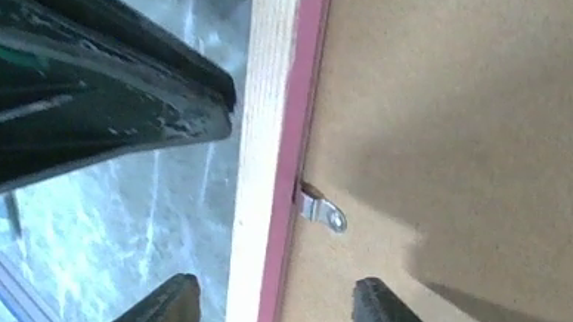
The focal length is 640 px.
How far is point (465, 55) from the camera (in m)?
0.12
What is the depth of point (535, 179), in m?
0.12
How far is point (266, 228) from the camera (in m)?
0.18
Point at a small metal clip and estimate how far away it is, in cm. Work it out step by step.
Pixel: (318, 210)
Edges: (298, 191), (343, 232)
Span in the image = √((343 - 298)² + (232 - 191)²) = 61 px
Real span ≈ 1.7 cm
Distance from the camera = focal length · real span / span in the image = 640 · 1.7 / 61 = 17.8 cm
